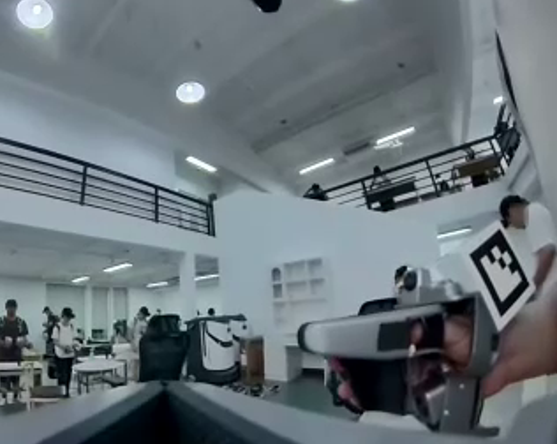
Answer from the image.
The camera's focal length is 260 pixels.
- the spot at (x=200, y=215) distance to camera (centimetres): 590.3
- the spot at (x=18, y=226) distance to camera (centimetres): 230.5
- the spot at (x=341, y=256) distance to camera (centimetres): 447.2
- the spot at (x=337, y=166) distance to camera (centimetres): 975.7
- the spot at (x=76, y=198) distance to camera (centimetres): 329.3
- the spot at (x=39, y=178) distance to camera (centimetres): 278.3
